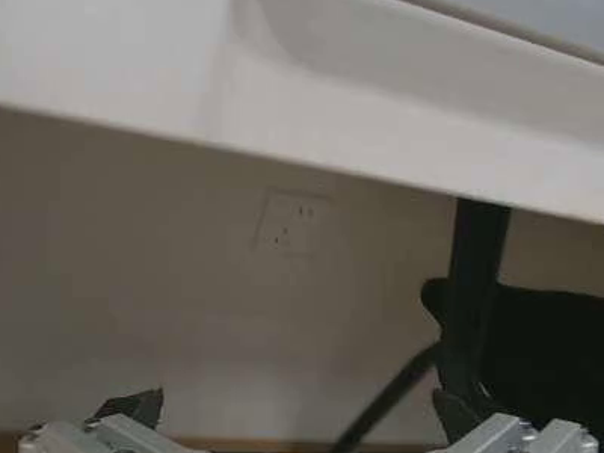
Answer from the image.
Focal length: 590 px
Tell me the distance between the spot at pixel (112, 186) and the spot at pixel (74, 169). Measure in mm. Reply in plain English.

Going straight from the spot at pixel (112, 186) to the spot at pixel (74, 169) covers 45 mm.

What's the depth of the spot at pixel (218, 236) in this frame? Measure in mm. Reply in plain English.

Along the camera's viewing axis, the spot at pixel (218, 236) is 737 mm out.

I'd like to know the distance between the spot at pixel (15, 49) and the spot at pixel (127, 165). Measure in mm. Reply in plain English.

The actual distance between the spot at pixel (15, 49) and the spot at pixel (127, 165) is close to 540 mm.

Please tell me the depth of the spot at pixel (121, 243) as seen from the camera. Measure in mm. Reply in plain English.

Seen from the camera, the spot at pixel (121, 243) lies at a depth of 701 mm.

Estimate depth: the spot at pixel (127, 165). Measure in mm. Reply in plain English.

Looking through the camera, the spot at pixel (127, 165) is about 669 mm away.

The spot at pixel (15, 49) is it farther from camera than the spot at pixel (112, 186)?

No.

